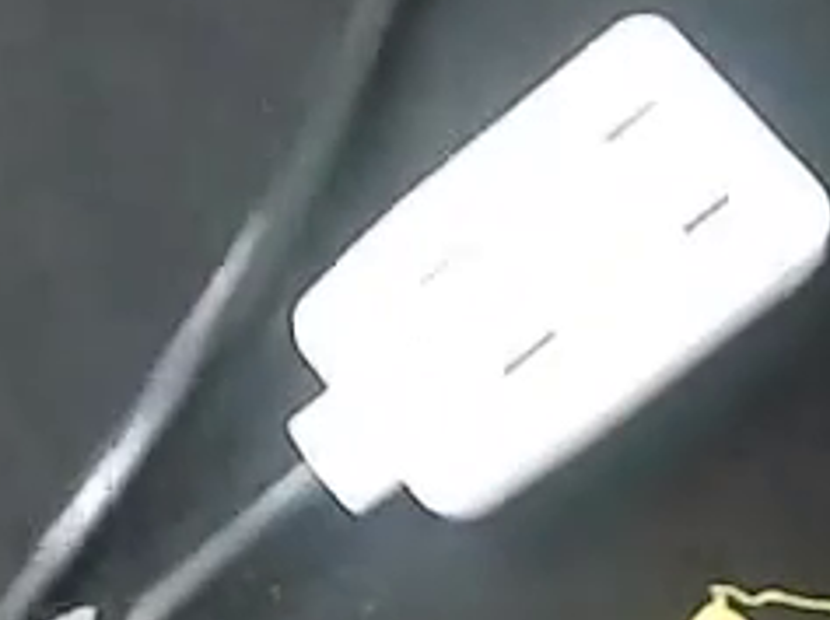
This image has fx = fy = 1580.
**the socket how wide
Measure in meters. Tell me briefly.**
Somewhere near 0.032 m.

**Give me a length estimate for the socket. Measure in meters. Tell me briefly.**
0.058 m end to end.

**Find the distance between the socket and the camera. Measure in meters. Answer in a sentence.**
I'd estimate 0.159 m.

